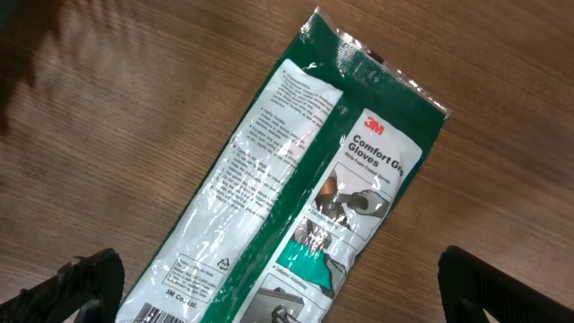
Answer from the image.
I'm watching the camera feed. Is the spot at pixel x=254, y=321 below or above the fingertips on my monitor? below
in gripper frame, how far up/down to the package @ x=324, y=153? 20 mm down
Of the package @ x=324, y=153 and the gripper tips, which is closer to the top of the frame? the package @ x=324, y=153
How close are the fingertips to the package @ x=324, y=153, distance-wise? 136 mm
